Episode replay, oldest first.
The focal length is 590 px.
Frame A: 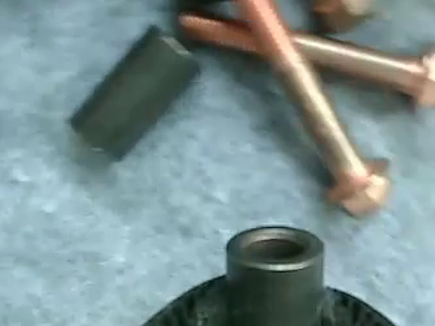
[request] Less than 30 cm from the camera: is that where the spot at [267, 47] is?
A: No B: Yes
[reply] B
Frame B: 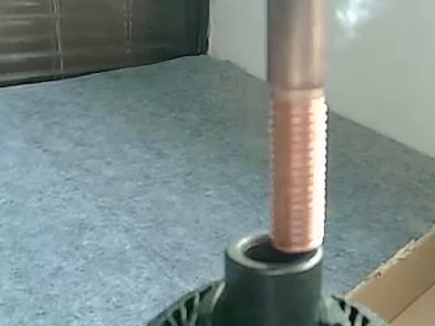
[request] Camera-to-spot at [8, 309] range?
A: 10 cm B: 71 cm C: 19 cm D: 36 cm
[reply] D
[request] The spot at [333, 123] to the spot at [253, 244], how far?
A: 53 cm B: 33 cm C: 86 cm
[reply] A
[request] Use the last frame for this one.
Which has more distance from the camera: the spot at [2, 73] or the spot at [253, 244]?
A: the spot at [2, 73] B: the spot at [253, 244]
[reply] A
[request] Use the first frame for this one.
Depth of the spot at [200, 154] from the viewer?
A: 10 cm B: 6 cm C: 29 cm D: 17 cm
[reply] D
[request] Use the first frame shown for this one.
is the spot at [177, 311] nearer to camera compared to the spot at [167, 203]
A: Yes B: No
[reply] A
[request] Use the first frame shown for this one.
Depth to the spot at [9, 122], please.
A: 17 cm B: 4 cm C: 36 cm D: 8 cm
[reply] A
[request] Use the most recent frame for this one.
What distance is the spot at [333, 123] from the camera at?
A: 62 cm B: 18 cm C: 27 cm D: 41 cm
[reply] A
